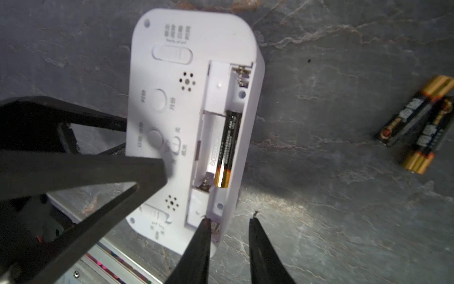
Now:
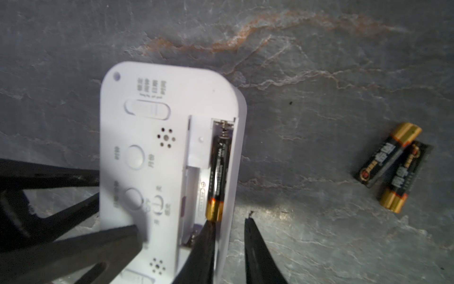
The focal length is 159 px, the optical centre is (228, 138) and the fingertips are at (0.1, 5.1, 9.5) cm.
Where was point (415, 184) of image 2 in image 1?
[444, 144]
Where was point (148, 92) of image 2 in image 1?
[173, 37]
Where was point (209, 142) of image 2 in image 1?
[226, 88]
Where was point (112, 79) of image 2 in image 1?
[143, 26]
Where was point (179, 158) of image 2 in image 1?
[197, 101]
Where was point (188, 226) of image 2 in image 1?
[201, 172]
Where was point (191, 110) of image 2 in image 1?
[211, 55]
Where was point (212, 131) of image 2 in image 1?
[229, 78]
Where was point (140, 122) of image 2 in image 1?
[165, 67]
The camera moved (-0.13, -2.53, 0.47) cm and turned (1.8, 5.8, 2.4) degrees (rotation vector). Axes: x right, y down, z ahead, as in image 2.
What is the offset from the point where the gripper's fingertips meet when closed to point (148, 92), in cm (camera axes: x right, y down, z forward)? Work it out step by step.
Match in image 1: (173, 37)
Lens distortion: small, but non-square pixels can throw off triangulation
Depth: about 7.8 cm
Right of the camera: about -4.0 cm
Down from the camera: about -2.1 cm
Offset = (right, down, depth) - fingertips = (-4.0, -2.1, 7.8) - (0.1, 5.1, 9.5) = (-4.1, -7.2, -1.7) cm
Between the fingers? no
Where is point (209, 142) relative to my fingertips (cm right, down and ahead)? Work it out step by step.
Match in image 1: (226, 88)
Lens distortion: small
Corrected for the turn = (226, 88) rotated by (-1.8, -5.8, -2.4) degrees = (208, 94)
Parallax in y = 94 - 142 = -48 px
Pixels from centre = 94 - 138 = -44 px
Depth = (focal length * move down - pixels from centre * move ahead) / parallax = (159 * (-2.53) - (-44) * 0.47) / (-48) = (-402.27 - (-20.68)) / (-48) = -381.59 / (-48) = 7.9 cm
Right of the camera = (x - centre x) * depth / focal length = (209 - 228) * 7.9 / 159 = -0.9 cm
Down from the camera = (y - centre y) * depth / focal length = (142 - 138) * 7.9 / 159 = 0.2 cm
Offset = (right, down, depth) - fingertips = (-0.9, 0.2, 7.9) - (0.1, 5.1, 9.5) = (-1.0, -4.9, -1.6) cm
Between the fingers? no
